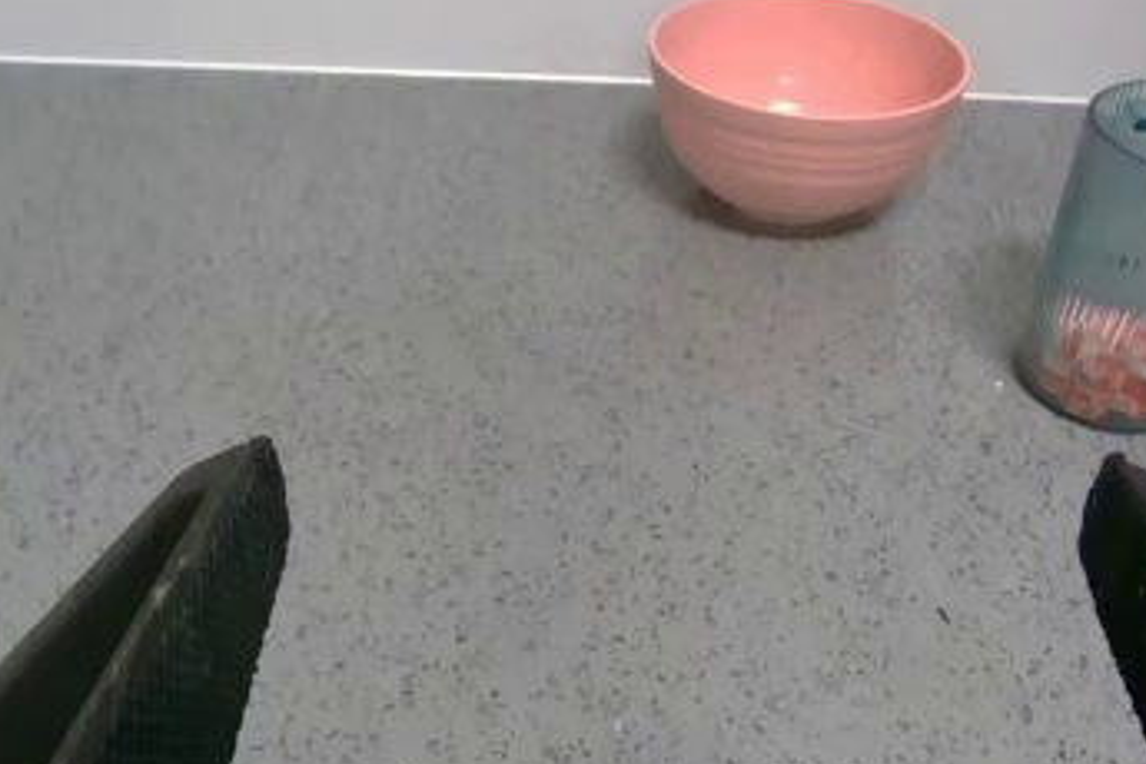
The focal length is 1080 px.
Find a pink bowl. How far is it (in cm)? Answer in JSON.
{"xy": [812, 81], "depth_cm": 55.2}
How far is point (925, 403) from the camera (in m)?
0.431
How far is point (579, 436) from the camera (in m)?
0.410
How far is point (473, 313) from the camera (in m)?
0.464
